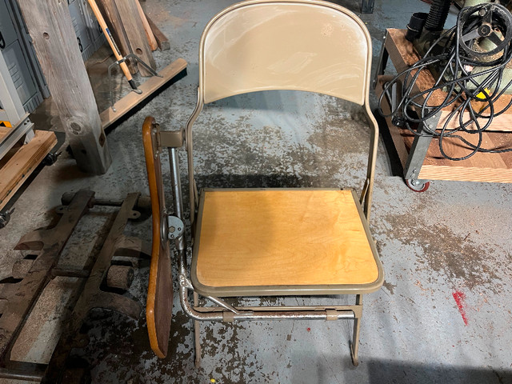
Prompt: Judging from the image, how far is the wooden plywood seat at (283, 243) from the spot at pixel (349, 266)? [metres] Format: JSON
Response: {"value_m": 0.15}

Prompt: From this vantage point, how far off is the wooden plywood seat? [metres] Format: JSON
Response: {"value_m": 1.20}

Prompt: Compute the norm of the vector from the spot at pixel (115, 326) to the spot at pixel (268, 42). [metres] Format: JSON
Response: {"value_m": 0.81}

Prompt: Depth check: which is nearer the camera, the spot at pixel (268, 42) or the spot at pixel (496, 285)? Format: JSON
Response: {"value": "spot at pixel (268, 42)"}

